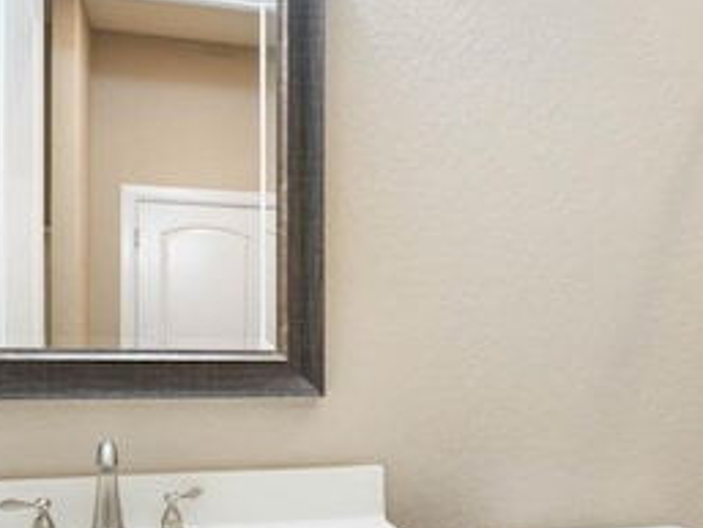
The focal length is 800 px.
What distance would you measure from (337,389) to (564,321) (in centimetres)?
49

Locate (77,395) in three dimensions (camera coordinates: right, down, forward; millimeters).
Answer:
(-454, 226, 1368)

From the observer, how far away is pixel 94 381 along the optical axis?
138 cm

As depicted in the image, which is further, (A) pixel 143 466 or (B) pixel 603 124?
(B) pixel 603 124

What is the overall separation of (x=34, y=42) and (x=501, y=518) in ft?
3.93

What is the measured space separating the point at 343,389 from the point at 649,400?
65 centimetres

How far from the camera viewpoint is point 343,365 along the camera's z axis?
4.88 feet

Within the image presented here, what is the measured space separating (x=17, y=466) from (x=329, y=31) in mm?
942

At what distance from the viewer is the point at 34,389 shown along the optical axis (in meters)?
1.35

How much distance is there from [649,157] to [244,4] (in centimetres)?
86

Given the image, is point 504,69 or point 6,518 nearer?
point 6,518

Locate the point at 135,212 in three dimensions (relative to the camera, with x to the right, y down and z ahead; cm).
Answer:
(-37, -8, 143)

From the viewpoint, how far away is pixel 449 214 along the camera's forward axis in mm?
1563

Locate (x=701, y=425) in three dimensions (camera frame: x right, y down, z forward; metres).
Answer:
(0.75, 0.35, 1.63)

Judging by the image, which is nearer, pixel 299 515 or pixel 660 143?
pixel 299 515

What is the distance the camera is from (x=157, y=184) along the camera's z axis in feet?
4.74

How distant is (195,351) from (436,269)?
48 cm

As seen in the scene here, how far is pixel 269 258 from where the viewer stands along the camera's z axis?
147 centimetres

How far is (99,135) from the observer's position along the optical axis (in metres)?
1.43

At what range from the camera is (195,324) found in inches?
56.4

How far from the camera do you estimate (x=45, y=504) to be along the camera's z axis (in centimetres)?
127
